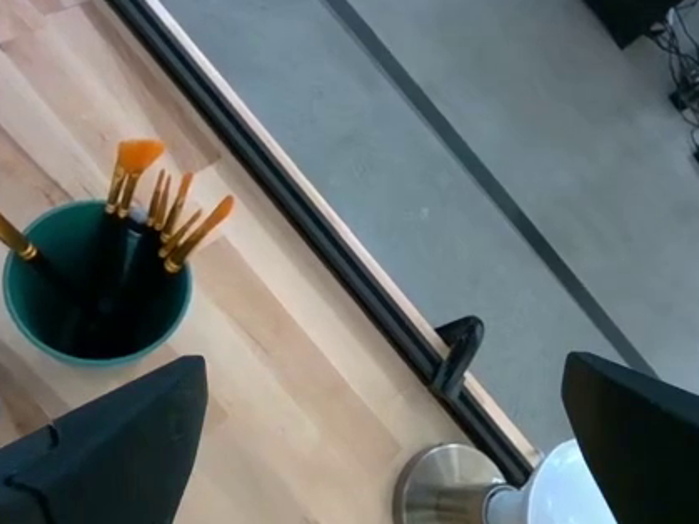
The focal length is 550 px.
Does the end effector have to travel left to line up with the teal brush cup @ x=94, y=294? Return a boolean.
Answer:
True
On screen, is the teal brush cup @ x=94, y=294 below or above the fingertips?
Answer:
Above
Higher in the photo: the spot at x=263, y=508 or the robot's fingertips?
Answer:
The robot's fingertips
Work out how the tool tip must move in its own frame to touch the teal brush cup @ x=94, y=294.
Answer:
Left: 16.0 cm / down: 5.9 cm / forward: 20.1 cm
